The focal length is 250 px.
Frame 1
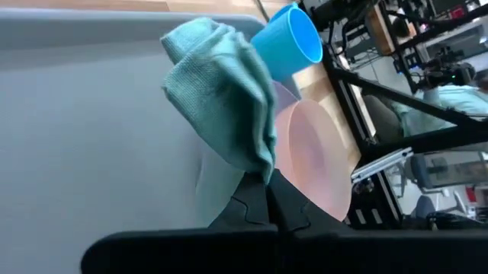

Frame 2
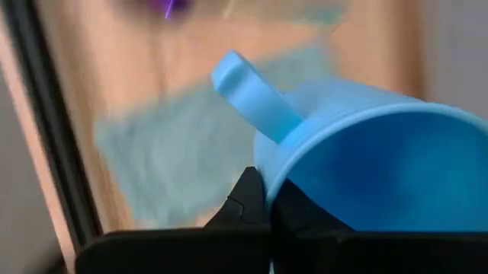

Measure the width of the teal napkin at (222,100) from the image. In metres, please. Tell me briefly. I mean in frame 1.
About 0.038 m across.

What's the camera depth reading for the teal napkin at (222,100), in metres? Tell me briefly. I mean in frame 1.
Estimated at 0.096 m.

